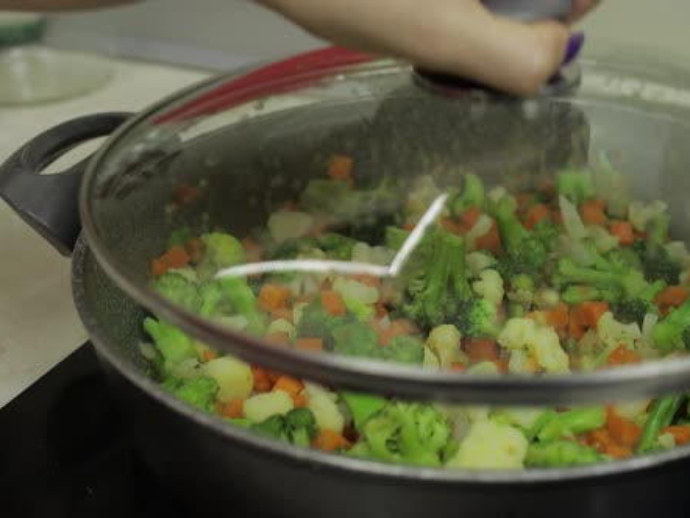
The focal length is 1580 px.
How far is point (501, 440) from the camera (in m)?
0.495
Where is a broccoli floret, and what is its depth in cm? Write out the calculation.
Pixel: (405, 434)
Edges: (359, 439), (450, 431)
Apparent size = √((450 − 359)² + (439 − 431)²) = 91 px
True size ≈ 2.9 cm
Depth = focal length × true size / apparent size = 1580 × 2.9 / 91 = 50.4 cm
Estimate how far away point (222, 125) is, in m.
0.588
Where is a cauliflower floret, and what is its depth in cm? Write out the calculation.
Pixel: (490, 448)
Edges: (448, 461), (526, 443)
Apparent size = √((526 − 448)² + (461 − 443)²) = 80 px
True size ≈ 2.5 cm
Depth = focal length × true size / apparent size = 1580 × 2.5 / 80 = 49.4 cm
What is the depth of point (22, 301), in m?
0.664
